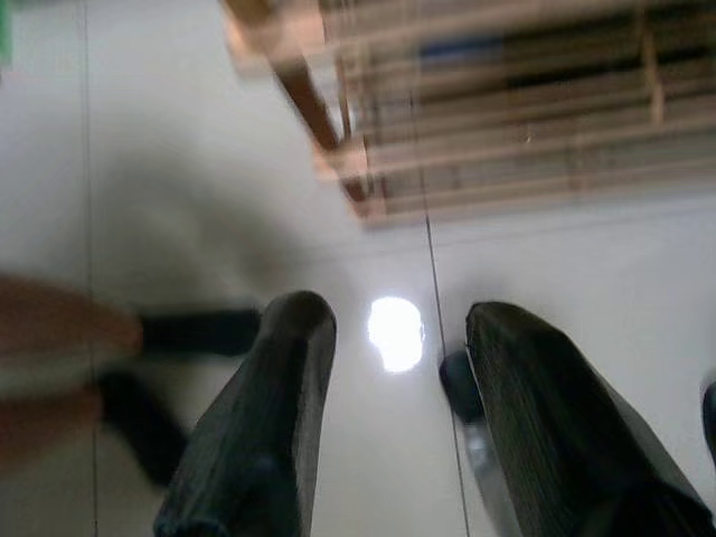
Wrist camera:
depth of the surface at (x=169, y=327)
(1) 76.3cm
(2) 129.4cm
1
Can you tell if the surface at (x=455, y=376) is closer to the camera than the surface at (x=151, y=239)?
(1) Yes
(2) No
1
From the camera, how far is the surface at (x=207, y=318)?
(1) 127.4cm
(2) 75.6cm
2
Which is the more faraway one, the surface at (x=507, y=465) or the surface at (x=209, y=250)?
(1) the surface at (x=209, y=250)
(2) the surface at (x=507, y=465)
1
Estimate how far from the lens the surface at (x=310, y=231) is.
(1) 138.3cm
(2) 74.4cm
2
